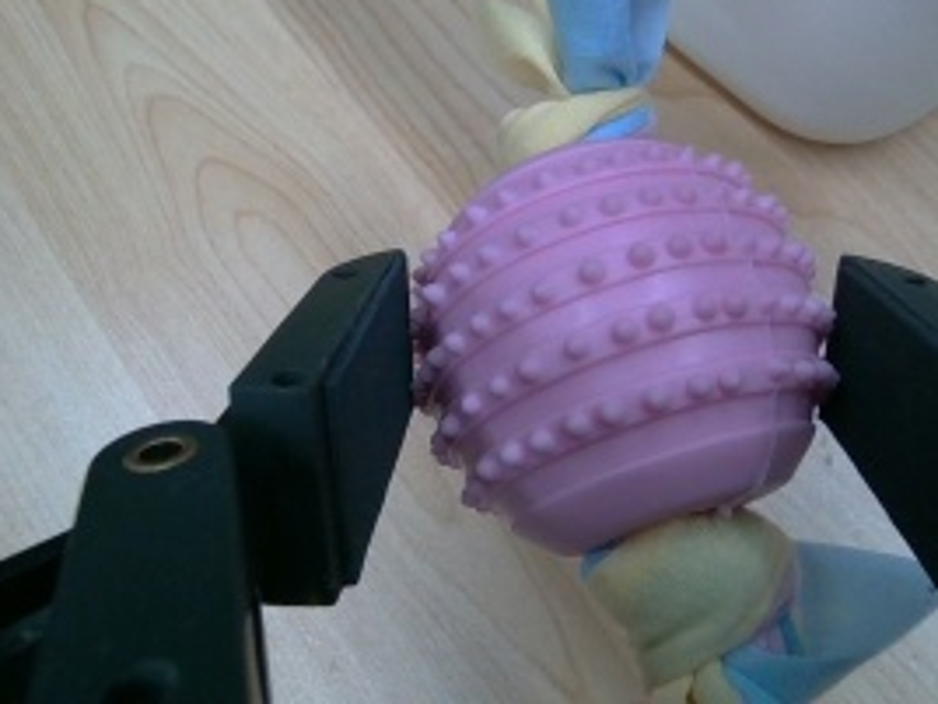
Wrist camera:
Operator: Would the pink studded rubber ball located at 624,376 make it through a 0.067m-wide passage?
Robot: yes
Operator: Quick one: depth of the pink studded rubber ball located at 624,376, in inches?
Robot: around 3.2in
